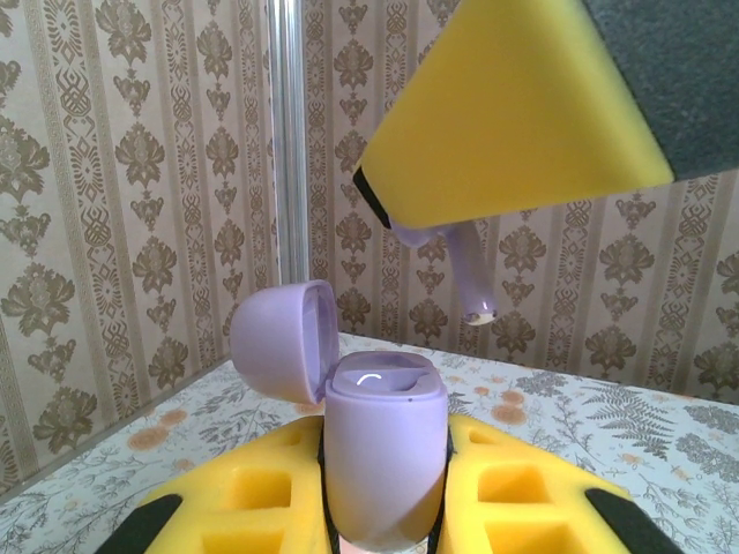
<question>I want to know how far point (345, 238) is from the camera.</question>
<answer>About 0.794 m.</answer>
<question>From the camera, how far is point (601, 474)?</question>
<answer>About 0.440 m.</answer>
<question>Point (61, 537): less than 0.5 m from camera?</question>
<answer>Yes.</answer>
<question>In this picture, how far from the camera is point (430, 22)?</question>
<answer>About 0.649 m.</answer>
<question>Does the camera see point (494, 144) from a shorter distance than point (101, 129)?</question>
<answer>Yes.</answer>
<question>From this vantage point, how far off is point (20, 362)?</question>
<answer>About 0.433 m.</answer>
